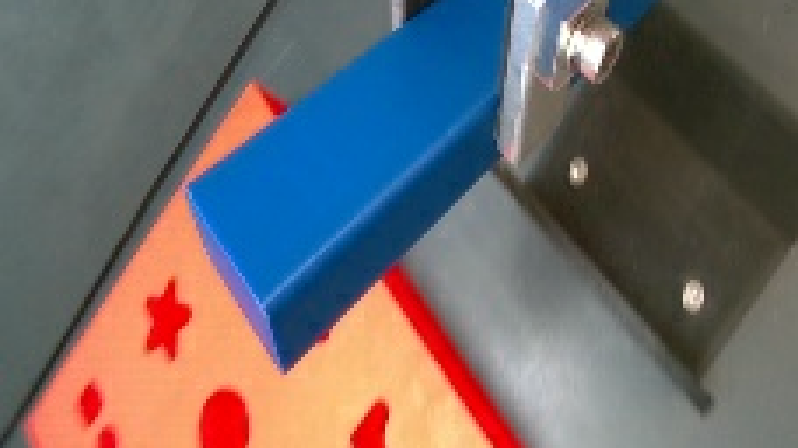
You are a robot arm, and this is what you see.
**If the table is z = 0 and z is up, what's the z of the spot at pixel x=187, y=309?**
about 1.9 inches

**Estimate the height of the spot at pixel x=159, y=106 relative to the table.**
about 1.0 inches

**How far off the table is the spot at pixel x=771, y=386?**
about 0.0 inches

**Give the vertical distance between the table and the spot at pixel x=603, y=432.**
about 0.0 inches

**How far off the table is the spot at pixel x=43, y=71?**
about 2.9 inches

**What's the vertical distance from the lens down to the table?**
about 12.5 inches

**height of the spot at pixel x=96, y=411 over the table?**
about 1.6 inches

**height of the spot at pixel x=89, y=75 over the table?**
about 2.3 inches

